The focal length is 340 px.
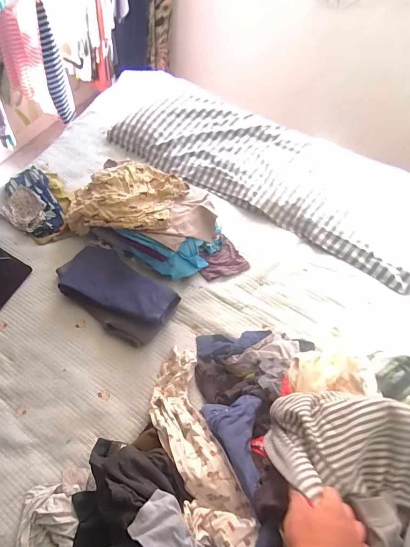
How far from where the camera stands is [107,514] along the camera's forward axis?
2.020 feet

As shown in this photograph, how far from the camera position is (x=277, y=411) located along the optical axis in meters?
0.724

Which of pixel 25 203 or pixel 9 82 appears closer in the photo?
pixel 25 203

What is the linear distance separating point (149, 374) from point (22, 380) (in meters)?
0.375

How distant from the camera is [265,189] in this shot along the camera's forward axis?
1401 mm

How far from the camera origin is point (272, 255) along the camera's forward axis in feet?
4.132

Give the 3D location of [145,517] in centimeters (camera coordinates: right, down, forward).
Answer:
(-11.2, 46.6, 59.0)

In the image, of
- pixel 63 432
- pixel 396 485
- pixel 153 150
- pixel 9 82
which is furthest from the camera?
pixel 9 82

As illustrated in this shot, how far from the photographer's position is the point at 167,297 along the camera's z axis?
990mm

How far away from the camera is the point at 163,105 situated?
60.73 inches

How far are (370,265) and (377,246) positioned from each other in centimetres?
6.9

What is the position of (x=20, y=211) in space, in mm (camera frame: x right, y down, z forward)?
(-702, -229, 1221)

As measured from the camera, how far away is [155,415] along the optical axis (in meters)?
0.818

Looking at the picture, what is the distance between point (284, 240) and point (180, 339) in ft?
1.732

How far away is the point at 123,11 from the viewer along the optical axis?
191.4 centimetres

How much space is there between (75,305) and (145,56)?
176.0 centimetres

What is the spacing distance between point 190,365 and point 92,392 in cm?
28.2

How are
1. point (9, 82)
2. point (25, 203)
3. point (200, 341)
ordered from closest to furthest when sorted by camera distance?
point (200, 341) → point (25, 203) → point (9, 82)

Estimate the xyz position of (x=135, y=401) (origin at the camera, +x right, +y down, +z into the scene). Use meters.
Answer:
(-0.192, 0.359, 0.888)

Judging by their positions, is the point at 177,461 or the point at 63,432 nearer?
the point at 177,461

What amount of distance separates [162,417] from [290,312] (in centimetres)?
53.2

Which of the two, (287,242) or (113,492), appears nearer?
(113,492)

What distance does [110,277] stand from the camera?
101.1 centimetres
